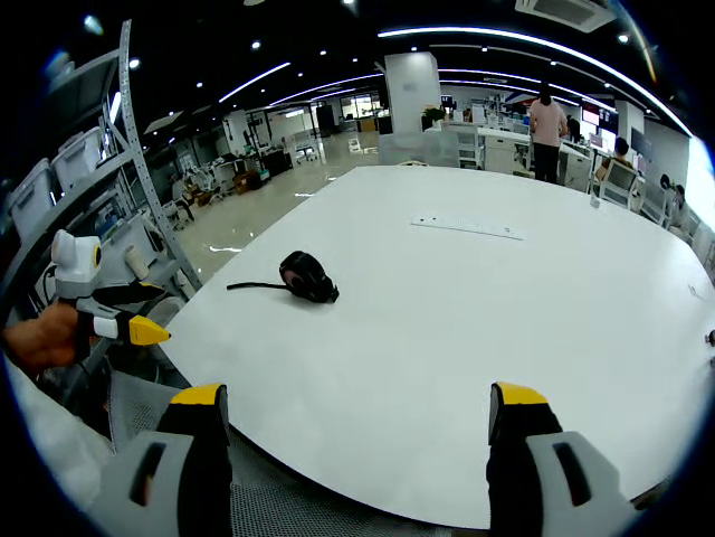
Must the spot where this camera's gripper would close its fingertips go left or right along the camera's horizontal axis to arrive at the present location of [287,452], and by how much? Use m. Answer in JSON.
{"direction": "left", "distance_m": 0.095}

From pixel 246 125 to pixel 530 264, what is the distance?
268.35 inches

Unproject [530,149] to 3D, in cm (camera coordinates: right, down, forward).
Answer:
(215.9, -162.3, 214.0)

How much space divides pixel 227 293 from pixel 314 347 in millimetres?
288

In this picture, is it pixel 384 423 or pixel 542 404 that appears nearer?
pixel 542 404

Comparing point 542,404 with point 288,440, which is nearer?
point 542,404

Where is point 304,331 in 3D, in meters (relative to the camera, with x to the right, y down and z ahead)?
(-0.094, 0.091, 0.374)

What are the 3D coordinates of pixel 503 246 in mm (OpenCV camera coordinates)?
(321, -67, 466)

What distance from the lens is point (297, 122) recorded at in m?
5.108

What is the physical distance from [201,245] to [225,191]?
8.165ft

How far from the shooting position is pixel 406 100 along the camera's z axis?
4.453 m

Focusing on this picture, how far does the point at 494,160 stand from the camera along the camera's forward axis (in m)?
2.362

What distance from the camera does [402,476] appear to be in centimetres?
18.8

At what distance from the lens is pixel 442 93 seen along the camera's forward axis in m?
4.740

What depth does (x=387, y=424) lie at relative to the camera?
0.793 feet

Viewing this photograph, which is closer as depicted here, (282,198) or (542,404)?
(542,404)

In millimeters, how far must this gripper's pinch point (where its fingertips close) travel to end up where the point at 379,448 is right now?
166

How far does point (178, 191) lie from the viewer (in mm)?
3505

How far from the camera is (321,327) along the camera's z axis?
0.377 m

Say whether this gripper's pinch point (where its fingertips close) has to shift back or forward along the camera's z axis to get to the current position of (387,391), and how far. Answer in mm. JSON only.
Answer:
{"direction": "forward", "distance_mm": 151}

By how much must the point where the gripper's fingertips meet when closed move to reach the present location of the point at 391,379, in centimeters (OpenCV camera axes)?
(3.5, 7.4, 16.3)

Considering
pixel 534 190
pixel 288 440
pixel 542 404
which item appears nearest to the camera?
pixel 542 404

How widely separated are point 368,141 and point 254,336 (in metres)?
6.142

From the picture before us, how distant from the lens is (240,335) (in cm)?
38.6

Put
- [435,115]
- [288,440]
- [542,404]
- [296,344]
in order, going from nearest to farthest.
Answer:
[542,404]
[288,440]
[296,344]
[435,115]

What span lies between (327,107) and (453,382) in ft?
22.127

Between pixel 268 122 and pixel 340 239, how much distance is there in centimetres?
631.6
